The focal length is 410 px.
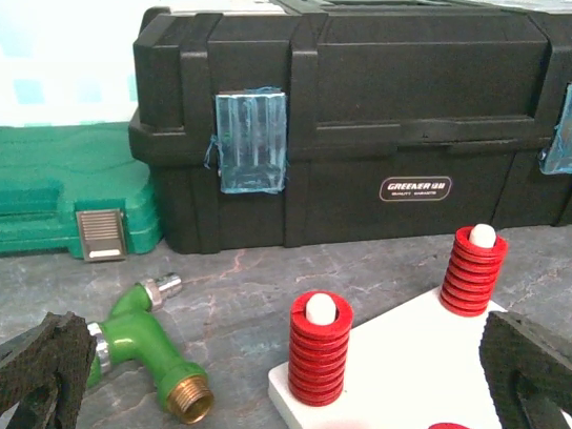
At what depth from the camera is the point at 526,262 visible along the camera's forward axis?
34.3 centimetres

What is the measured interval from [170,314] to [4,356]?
0.221m

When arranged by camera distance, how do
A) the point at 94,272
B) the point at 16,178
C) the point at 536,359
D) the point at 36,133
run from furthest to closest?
the point at 36,133 > the point at 16,178 > the point at 94,272 > the point at 536,359

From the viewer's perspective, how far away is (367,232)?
36.1cm

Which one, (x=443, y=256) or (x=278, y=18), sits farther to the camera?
(x=443, y=256)

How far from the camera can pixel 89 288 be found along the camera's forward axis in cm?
31.3

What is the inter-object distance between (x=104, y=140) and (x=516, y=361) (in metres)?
0.435

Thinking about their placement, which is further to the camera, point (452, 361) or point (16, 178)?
point (16, 178)

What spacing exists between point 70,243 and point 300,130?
0.663ft

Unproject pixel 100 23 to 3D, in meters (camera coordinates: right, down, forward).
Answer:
(-0.203, -0.209, 0.443)

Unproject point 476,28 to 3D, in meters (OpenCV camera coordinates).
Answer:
(0.138, -0.134, 0.292)

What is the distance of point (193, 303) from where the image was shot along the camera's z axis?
11.78 inches

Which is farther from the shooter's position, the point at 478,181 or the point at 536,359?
the point at 478,181

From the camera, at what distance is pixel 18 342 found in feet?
0.257

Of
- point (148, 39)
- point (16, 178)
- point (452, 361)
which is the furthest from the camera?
point (16, 178)

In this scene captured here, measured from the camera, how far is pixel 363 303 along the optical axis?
0.984 ft

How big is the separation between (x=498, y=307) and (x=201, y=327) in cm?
20.2

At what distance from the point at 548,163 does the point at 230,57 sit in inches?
10.49

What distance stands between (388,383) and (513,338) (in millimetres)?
158

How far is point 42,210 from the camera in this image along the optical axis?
13.73 inches

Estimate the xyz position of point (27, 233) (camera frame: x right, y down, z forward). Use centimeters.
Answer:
(-20.2, 1.5, 31.8)

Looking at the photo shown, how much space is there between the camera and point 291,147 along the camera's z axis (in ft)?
0.968

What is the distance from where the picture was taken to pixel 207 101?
0.894 feet
